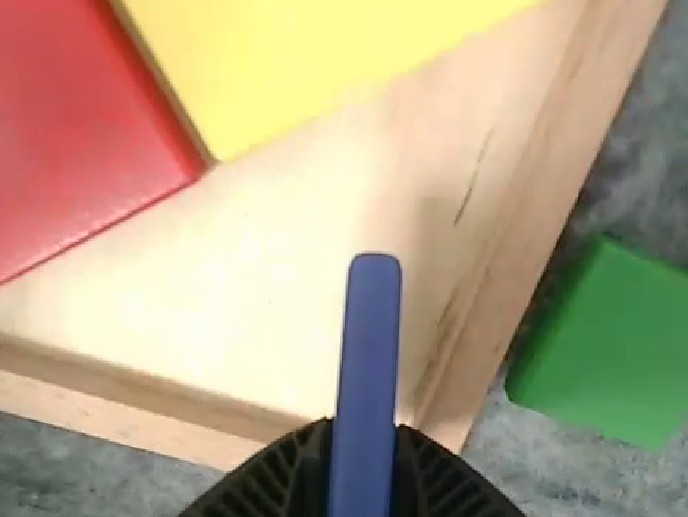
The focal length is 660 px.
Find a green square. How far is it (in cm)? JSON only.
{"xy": [632, 340], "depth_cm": 12.6}
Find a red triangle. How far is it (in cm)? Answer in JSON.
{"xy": [24, 131], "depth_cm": 11.4}
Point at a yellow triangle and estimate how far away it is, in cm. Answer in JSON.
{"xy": [316, 44], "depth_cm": 10.5}
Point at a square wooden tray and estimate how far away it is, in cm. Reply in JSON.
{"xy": [536, 263], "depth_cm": 12.0}
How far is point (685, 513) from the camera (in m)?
0.156
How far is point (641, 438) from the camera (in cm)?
13.5
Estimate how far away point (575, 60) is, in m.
0.107
